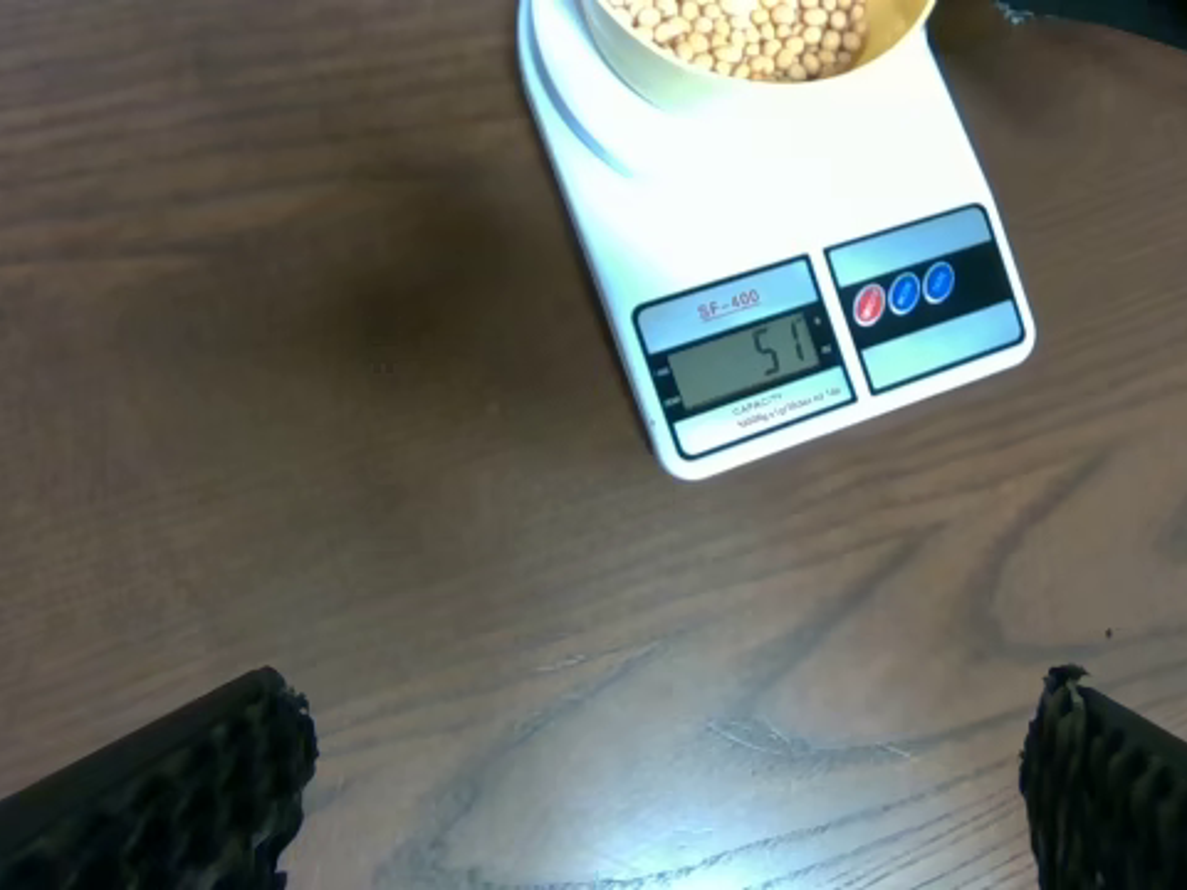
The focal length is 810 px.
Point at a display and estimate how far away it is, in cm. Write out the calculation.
Pixel: (762, 354)
Opposite edges: (675, 384), (811, 338)
Apparent size = sqrt((811 - 675)^2 + (384 - 338)^2) = 144 px
Actual size ≈ 5.1 cm
Distance from the camera = focal length * actual size / apparent size = 810 * 5.1 / 144 = 28.7 cm
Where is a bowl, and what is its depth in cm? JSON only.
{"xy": [681, 87], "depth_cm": 23.0}
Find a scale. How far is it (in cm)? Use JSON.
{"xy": [790, 231], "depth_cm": 28.2}
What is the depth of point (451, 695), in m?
0.26
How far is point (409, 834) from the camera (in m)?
0.25
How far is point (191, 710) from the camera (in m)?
0.08
